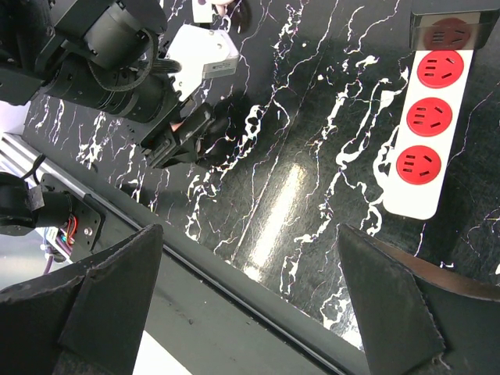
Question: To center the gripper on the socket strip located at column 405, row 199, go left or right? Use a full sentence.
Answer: For alignment with the socket strip located at column 405, row 199, the direction of travel is right.

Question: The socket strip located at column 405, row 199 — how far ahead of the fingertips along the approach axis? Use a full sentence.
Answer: Counting only the direction the gripper points, the socket strip located at column 405, row 199 is ahead of the jaw tips by 3.7 inches.

